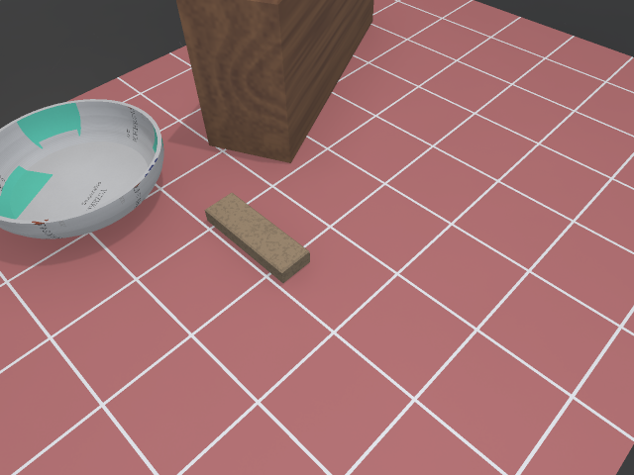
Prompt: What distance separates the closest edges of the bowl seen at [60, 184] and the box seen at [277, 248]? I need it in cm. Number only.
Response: 2.8

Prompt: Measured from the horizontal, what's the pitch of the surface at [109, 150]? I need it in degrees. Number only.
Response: 0

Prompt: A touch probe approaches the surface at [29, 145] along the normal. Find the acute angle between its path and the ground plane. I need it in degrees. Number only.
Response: 34

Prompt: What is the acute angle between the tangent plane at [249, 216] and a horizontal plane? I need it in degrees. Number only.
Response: 0

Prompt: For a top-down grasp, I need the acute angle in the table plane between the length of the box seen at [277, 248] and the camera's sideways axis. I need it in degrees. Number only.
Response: 45

